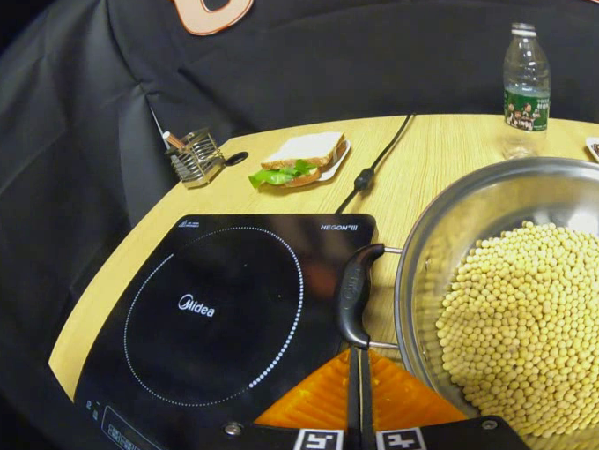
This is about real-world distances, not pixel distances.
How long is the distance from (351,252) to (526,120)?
29.1 cm

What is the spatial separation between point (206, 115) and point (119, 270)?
2.112 ft

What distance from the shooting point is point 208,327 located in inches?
8.08

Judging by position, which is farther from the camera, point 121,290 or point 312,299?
point 121,290

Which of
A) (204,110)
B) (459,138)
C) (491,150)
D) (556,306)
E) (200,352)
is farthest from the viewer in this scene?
(204,110)

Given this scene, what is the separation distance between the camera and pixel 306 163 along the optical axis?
1.237 ft

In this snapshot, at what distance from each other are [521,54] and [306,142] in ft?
1.147

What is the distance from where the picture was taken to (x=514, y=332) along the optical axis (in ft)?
0.443

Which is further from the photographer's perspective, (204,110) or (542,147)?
(204,110)

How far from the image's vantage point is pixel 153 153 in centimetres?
85.6

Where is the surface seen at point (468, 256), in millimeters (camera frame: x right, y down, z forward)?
(134, 29, 195)

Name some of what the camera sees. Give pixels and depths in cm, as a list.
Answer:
- induction cooktop [214, 321]: 20.8 cm
- worktop [443, 144]: 38.6 cm
- pot [565, 206]: 16.9 cm

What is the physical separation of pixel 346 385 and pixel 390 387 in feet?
0.061

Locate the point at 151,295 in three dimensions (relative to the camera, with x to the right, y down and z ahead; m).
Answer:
(-0.158, 0.079, 0.258)

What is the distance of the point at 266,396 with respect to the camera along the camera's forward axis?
148 mm

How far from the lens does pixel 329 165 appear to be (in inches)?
15.32

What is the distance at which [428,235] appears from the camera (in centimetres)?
17.1

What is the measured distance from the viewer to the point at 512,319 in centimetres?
14.2
